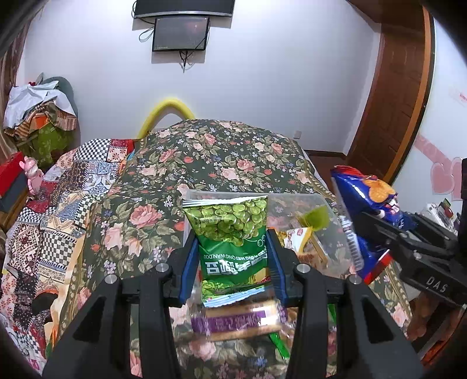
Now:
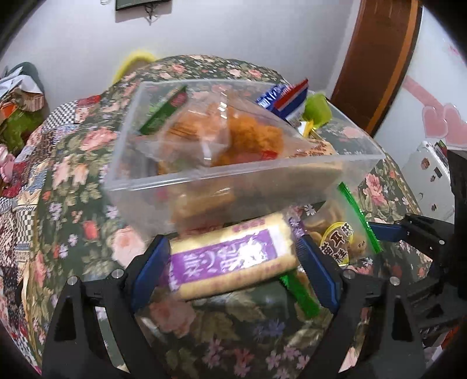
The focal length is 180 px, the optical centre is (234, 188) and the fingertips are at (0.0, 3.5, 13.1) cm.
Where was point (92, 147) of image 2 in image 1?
[142, 223]
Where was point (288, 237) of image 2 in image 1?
[275, 314]
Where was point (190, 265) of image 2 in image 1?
[218, 324]
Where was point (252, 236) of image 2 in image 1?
[255, 313]
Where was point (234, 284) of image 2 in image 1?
[241, 335]
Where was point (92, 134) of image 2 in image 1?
[140, 210]
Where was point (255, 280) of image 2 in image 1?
[253, 335]
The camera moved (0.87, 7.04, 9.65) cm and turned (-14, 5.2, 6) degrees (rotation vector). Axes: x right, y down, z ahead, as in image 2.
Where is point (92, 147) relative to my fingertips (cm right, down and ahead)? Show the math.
In image 1: (142, 223)
Lens distortion: too large to triangulate
Depth ~ 18.8 cm
Right of the camera ~ -19.7 cm
Down from the camera ~ -5.7 cm
From the fingertips = (right, down, depth) - fingertips = (-19.7, -5.7, 18.8) - (0.0, 3.5, 13.1) = (-19.7, -9.2, 5.7) cm
If I closed now, would that point be between the fingertips? no
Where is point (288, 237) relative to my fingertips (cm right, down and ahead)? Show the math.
In image 1: (275, 314)
Lens distortion: too large to triangulate
Depth ~ 11.7 cm
Right of the camera ~ 3.8 cm
Down from the camera ~ 3.4 cm
From the fingertips = (right, down, depth) - fingertips = (3.8, 3.4, 11.7) - (0.0, 3.5, 13.1) = (3.8, -0.1, -1.4) cm
If I closed now, would that point be between the fingertips? maybe
